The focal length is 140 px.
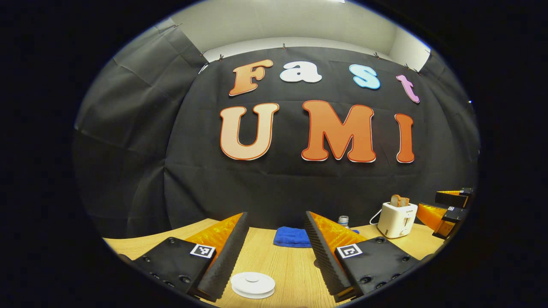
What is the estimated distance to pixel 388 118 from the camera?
51.7cm

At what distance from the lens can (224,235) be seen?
0.300 feet

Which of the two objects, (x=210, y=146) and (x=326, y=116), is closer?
(x=326, y=116)

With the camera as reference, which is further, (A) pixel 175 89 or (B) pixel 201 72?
(B) pixel 201 72

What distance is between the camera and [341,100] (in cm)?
58.5

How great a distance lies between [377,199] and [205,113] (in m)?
1.044

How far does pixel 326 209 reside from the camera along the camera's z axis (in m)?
0.557

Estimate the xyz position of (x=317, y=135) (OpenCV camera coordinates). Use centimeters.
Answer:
(18.7, -10.4, 58.4)

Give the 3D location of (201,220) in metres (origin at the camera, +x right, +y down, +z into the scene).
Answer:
(-0.429, 0.423, 0.634)

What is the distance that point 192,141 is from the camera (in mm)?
658

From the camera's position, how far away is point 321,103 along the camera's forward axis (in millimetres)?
590

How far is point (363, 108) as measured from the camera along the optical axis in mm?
549

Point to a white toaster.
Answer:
(398, 219)

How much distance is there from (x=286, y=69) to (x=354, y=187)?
2.725 ft

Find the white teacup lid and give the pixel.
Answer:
(252, 284)

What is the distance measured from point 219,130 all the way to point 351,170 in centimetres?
69.8

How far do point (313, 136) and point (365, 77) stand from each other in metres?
0.614

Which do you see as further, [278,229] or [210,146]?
[210,146]

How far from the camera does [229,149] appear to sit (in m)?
0.657
